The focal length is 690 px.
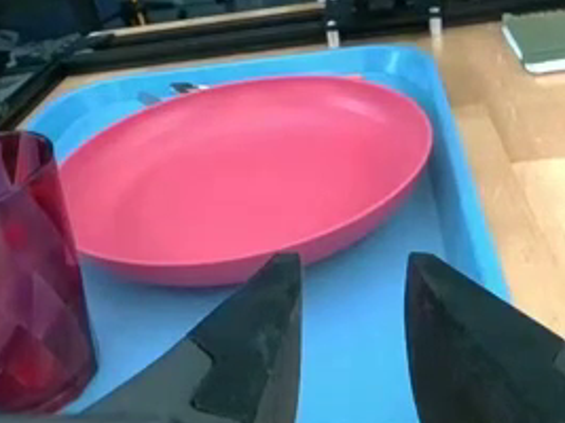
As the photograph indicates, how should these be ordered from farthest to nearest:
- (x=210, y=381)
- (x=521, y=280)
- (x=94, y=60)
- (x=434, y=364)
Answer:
(x=94, y=60) > (x=521, y=280) > (x=434, y=364) > (x=210, y=381)

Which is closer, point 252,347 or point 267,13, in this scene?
point 252,347

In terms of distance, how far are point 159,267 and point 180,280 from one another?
1.4 cm

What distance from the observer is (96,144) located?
0.512 meters

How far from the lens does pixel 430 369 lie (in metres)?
0.089

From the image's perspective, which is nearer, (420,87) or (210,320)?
(210,320)

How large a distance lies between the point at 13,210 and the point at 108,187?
20.7 cm

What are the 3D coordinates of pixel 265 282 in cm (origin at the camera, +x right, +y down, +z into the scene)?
(-0.2, 0.9, 9.4)

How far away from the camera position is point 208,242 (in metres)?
0.441

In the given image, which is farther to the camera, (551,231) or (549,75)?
(549,75)

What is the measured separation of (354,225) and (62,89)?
52.8 centimetres

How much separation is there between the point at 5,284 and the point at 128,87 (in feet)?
1.385

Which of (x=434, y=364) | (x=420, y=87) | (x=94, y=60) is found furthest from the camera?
(x=94, y=60)

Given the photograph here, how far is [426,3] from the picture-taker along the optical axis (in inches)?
29.68

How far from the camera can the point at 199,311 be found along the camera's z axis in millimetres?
395

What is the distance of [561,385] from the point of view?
0.065 metres

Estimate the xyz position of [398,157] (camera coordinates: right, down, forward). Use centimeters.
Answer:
(7.7, -3.6, 45.3)

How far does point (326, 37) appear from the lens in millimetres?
756

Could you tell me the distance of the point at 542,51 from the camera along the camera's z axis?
25.28 inches

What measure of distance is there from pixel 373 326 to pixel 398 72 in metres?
0.330

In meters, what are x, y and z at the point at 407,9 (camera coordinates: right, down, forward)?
(0.140, -0.227, 0.754)

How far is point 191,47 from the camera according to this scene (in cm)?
79.1

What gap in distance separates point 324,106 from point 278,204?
4.53 inches
